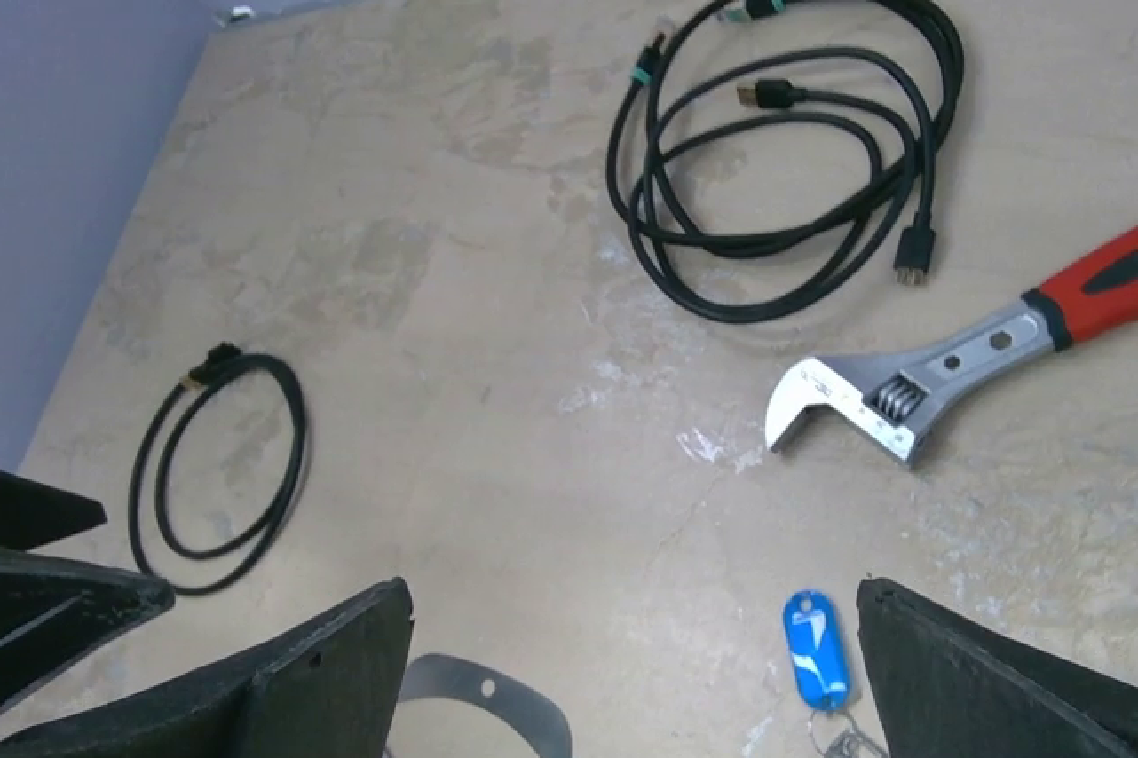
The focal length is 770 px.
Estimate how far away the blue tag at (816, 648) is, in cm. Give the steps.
Physical size ≈ 4.8 cm
Edge pixels: (804, 592), (830, 710)
Apparent size = sqrt((830 - 804)^2 + (710 - 592)^2) = 121 px
Depth = focal length * physical size / apparent size = 770 * 4.8 / 121 = 30.5 cm
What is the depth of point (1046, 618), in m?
0.29
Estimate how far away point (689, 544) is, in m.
0.36
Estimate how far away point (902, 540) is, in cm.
32.0
